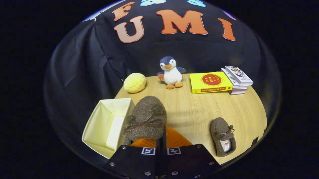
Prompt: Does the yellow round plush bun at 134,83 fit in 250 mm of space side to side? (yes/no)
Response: Yes

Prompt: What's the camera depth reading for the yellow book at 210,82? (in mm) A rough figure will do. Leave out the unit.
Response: 435

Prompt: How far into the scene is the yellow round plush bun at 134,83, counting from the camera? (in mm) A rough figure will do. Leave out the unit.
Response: 515

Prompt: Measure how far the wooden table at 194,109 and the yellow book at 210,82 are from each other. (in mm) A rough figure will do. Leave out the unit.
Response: 217

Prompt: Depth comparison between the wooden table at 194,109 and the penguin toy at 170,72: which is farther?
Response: penguin toy

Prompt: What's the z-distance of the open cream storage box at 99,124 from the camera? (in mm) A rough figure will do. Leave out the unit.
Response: 277

